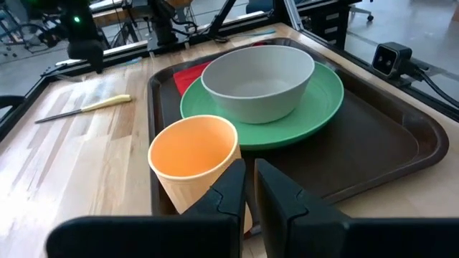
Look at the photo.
distance from fingertips to the cup at (193, 151)?
[A] 7 cm [B] 4 cm [C] 11 cm [D] 16 cm
Answer:
D
The tray at (381, 140) — depth?
[A] 226 cm [B] 59 cm [C] 115 cm [D] 30 cm
Answer:
D
To get my fingers lined up with the tray at (381, 140), which way and how far do I move sideways?
[A] right by 19 cm [B] left by 19 cm
Answer:
A
